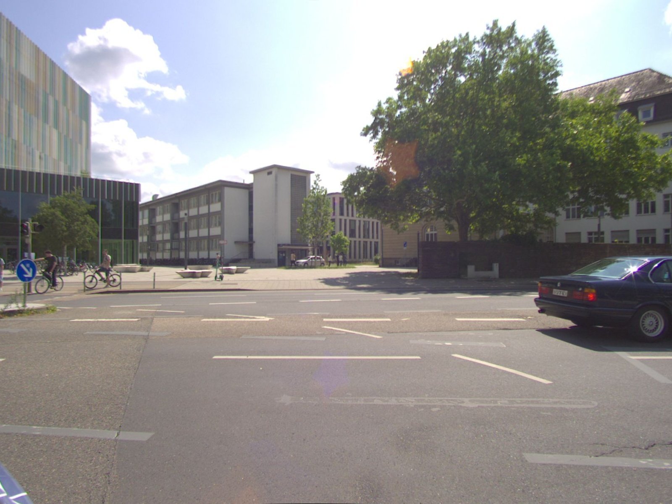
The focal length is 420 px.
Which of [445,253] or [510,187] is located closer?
[510,187]

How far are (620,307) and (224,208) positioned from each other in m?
53.8

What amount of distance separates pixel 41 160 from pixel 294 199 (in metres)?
33.7

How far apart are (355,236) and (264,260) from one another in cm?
2828

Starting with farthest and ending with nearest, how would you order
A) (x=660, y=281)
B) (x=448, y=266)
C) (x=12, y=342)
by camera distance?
(x=448, y=266)
(x=660, y=281)
(x=12, y=342)

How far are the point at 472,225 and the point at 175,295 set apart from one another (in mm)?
24996

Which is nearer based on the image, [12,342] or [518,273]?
[12,342]

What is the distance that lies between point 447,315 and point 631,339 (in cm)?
376

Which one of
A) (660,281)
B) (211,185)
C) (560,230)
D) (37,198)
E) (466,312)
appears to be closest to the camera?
(660,281)

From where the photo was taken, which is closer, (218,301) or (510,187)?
(218,301)

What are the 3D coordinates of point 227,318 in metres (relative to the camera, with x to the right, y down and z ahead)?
(-2.52, 1.50, 9.64)

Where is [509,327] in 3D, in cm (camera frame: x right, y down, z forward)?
(343, 145, 847)

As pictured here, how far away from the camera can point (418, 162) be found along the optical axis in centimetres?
2465

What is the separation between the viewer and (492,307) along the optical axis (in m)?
11.7

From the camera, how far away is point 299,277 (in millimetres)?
29220

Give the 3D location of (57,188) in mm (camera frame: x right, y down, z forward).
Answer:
(-30406, -6763, 44340)

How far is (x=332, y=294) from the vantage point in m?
18.6

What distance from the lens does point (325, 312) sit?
10.8 m

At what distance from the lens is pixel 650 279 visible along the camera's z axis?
817 centimetres

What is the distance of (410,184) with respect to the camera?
2498 centimetres

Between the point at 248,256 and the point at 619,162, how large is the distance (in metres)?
45.4

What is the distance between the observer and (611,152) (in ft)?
78.2

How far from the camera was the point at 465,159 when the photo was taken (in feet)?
77.2
